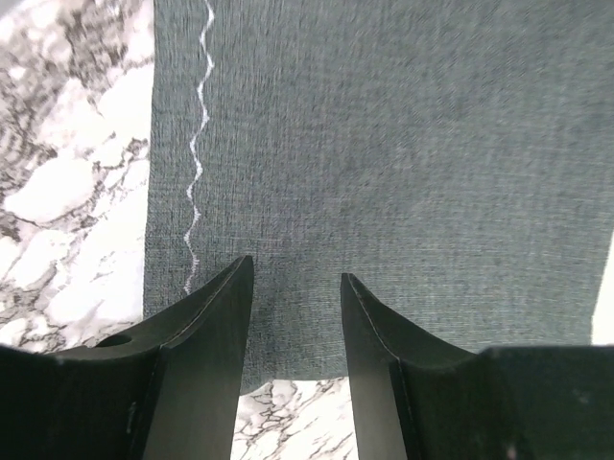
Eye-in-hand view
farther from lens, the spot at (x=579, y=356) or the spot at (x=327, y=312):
The spot at (x=327, y=312).
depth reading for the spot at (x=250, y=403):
21.2 cm.
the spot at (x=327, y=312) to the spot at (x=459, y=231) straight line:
8.6 cm.
